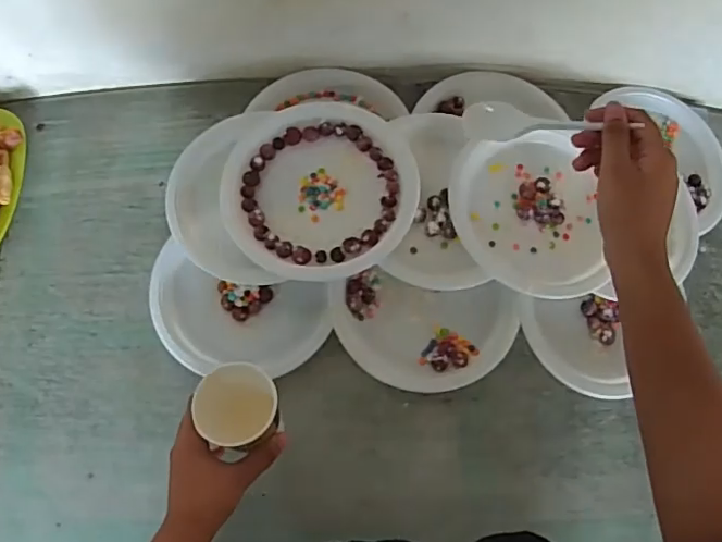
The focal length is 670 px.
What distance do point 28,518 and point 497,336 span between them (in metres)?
0.56

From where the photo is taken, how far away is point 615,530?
2.170 feet

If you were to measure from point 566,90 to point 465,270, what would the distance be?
0.32 m

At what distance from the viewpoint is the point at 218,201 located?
28.32 inches

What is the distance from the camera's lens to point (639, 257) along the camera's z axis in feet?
1.44

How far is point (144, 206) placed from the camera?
77.0 centimetres

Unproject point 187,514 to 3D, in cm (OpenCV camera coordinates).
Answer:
(-14.3, 20.3, 51.9)

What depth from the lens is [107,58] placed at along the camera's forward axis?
0.78m

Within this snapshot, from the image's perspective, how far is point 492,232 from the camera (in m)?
0.71

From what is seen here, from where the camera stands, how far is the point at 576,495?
0.67 meters

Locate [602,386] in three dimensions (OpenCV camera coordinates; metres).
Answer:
(0.273, 0.120, 0.709)

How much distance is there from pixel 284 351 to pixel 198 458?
171 mm

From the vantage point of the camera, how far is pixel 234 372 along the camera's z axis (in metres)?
0.55

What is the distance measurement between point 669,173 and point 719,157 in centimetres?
44.0

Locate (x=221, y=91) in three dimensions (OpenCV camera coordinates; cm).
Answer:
(-17.1, -23.4, 82.6)

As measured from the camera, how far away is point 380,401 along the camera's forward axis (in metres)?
0.70
